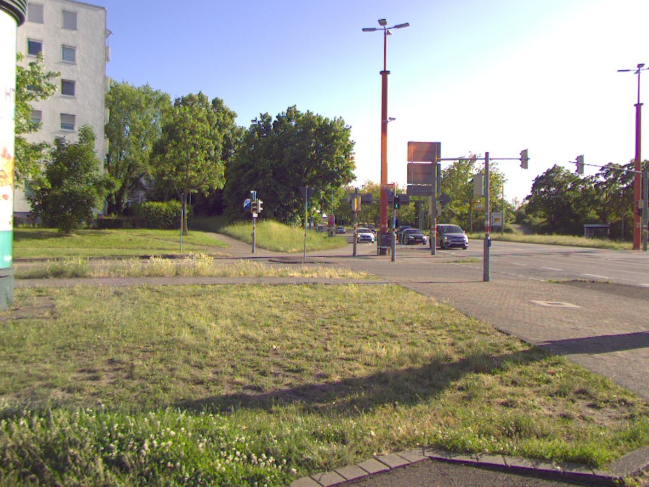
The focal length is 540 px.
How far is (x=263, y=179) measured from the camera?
4914 cm

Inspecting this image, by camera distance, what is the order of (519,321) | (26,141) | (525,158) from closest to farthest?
(519,321), (26,141), (525,158)

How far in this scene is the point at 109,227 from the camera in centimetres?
3348

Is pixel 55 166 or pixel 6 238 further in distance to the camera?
pixel 55 166

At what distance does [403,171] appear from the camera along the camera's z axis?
108 feet

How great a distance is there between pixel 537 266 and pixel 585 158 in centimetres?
2100

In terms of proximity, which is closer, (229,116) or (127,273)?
(127,273)

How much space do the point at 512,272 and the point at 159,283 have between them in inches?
434

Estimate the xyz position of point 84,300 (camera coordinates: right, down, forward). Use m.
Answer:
(-3.32, 0.77, 7.19)

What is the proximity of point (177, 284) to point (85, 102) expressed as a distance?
3985cm

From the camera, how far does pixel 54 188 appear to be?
97.5 feet

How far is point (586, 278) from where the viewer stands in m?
15.5

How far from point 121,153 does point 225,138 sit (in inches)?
670

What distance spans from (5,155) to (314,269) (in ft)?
27.3

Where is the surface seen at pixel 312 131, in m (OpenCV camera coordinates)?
(-1.32, -10.73, 53.41)

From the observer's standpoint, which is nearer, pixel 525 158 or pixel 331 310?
pixel 331 310

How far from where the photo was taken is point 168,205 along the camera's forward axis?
43.8 m

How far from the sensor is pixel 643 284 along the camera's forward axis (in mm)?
14260

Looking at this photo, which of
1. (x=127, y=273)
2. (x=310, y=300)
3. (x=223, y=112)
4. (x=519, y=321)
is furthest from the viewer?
(x=223, y=112)

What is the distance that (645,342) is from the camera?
7.12 meters

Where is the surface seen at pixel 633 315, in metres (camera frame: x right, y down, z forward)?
(4.82, 1.08, 9.10)

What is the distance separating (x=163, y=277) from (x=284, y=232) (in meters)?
30.2

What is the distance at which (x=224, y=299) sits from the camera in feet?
27.9
